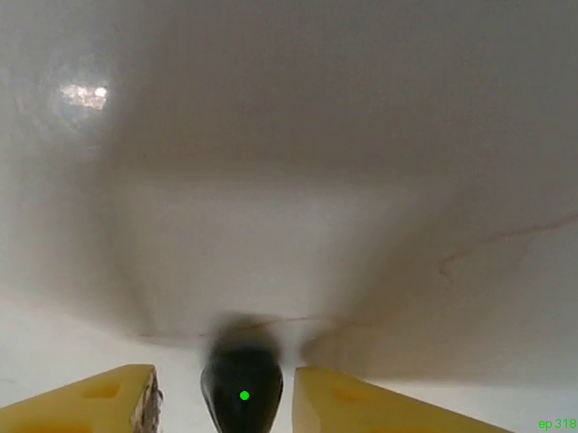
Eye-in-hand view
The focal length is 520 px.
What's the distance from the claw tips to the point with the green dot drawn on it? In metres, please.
0.007 m
